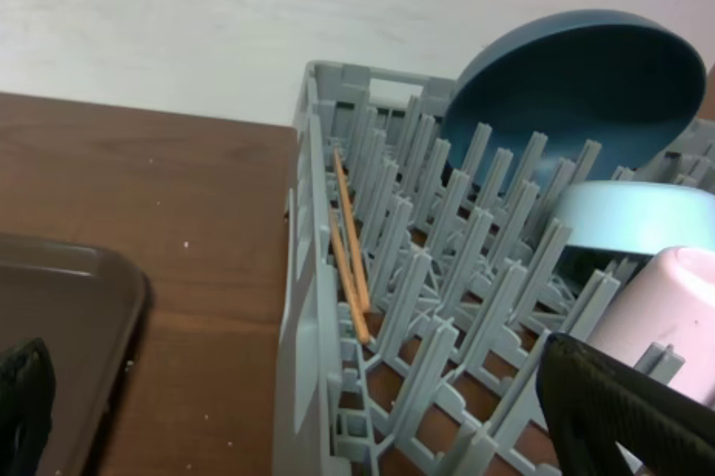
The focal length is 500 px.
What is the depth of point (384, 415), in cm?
26.5
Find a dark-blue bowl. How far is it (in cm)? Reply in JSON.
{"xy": [590, 76], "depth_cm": 43.4}
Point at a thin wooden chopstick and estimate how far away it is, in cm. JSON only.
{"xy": [341, 176], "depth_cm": 49.5}
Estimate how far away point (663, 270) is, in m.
0.267
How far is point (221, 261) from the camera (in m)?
0.385
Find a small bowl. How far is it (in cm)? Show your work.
Location: (629, 216)
Edges: (644, 253), (647, 184)
Size in the image = sqrt((647 - 644)^2 + (253 - 184)^2) = 69 px
True size: about 4.6 cm
Depth = focal length * true size / size in the image = 500 * 4.6 / 69 = 33.3 cm
